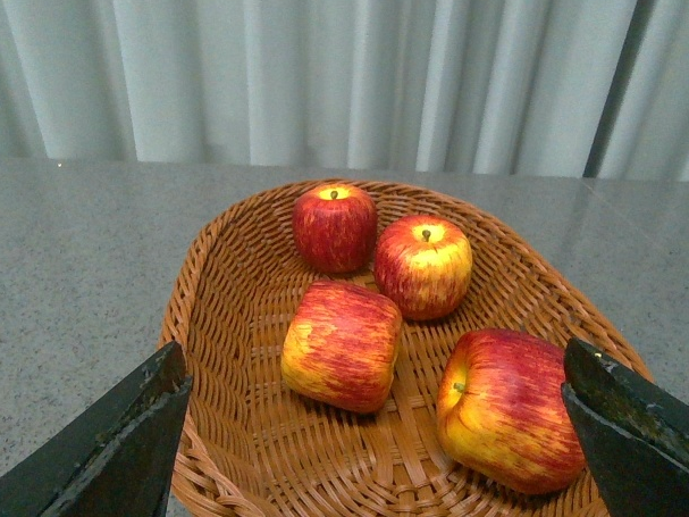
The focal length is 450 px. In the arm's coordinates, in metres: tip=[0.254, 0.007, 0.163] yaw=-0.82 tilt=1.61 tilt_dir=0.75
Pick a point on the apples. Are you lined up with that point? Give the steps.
Apples: at (342, 344)
Spot straight below the gripper: below the image
Offset right in the image ≈ 0.002 m
Offset up in the image ≈ 0.096 m
Image right, in the arm's axes = (cos(yaw), sin(yaw)) = (cos(-0.82), sin(-0.82)) = (0.682, -0.731)
Image up, in the arm's axes = (-sin(yaw), cos(yaw)) = (0.731, 0.682)
Move = offset right × image right + offset up × image up = 0.002 × (0.682, -0.731) + 0.096 × (0.731, 0.682) = (0.072, 0.064) m
New position = tip + move = (0.254, 0.007) + (0.072, 0.064) = (0.326, 0.071) m
Distance to move = √(0.072² + 0.064²) = 0.096 m
Lined up (within 0.02 m)? 0.096 ≥ 0.02, so no
